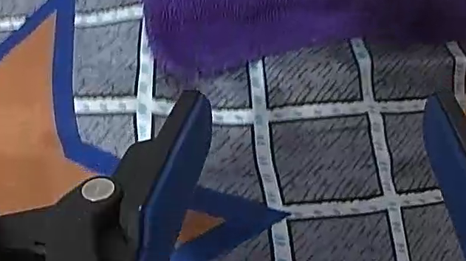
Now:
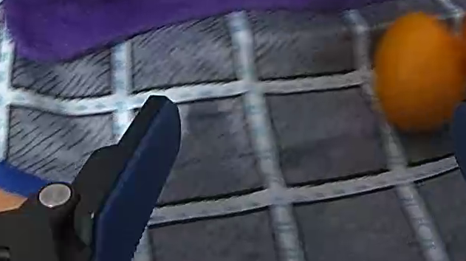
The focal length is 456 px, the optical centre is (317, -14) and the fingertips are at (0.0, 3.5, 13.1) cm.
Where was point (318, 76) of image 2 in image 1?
[425, 99]
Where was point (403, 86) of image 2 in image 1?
out of view
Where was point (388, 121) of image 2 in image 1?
out of view
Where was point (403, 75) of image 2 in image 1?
out of view
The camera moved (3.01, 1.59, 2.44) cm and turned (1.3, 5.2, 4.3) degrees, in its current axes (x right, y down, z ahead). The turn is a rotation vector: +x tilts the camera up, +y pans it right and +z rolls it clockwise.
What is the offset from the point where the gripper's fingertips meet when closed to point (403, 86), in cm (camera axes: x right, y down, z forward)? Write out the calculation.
In image 1: out of view, so can't triangulate
Estimated depth: about 13.6 cm
Right of the camera: about 2.7 cm
Down from the camera: about 3.1 cm
Offset = (right, down, depth) - fingertips = (2.7, 3.1, 13.6) - (0.0, 3.5, 13.1) = (2.7, -0.4, 0.5) cm
Between the fingers? maybe
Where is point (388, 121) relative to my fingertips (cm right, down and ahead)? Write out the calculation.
In image 1: out of view, so can't triangulate
Estimated depth: about 14.7 cm
Right of the camera: about 2.4 cm
Down from the camera: about 4.5 cm
Offset = (right, down, depth) - fingertips = (2.4, 4.5, 14.7) - (0.0, 3.5, 13.1) = (2.4, 1.0, 1.6) cm
Between the fingers? maybe
